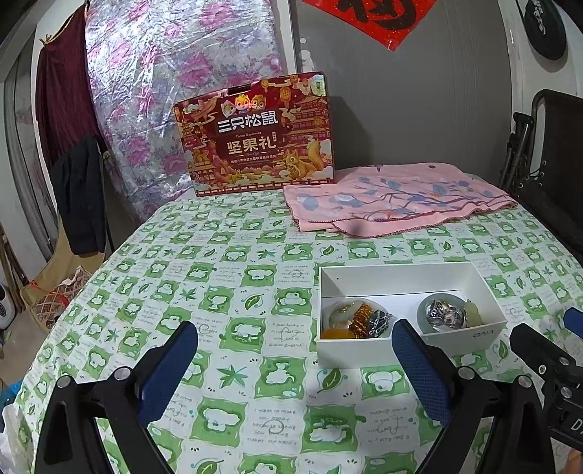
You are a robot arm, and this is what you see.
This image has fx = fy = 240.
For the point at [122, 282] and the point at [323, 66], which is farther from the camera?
The point at [323, 66].
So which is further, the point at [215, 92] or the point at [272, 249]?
The point at [215, 92].
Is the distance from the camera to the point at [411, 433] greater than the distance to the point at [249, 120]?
No.
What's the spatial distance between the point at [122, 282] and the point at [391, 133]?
Around 0.805 meters.
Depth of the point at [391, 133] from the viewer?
Around 0.677 meters.
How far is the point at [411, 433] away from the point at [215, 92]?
Around 0.694 meters.
